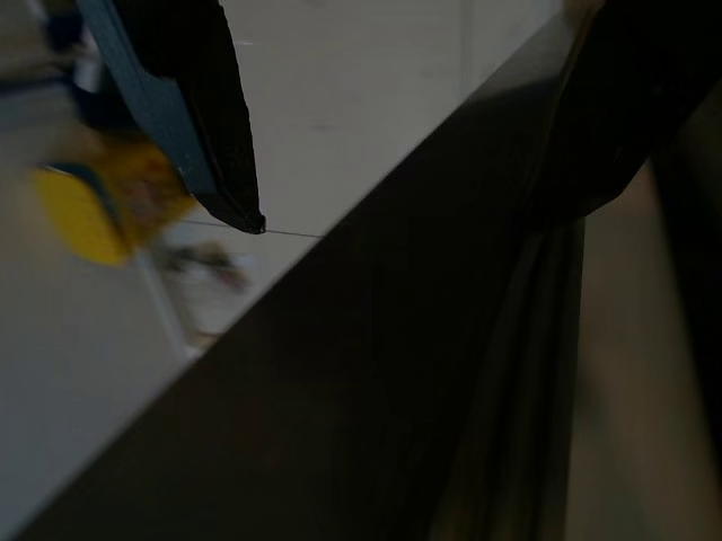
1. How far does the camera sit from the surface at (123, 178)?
Approx. 905 millimetres
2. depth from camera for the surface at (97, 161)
Approx. 892 millimetres
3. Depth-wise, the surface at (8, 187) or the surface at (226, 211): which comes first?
The surface at (226, 211)
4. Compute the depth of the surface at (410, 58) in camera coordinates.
Approx. 812 millimetres
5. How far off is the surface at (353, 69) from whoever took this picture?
Approx. 832 millimetres
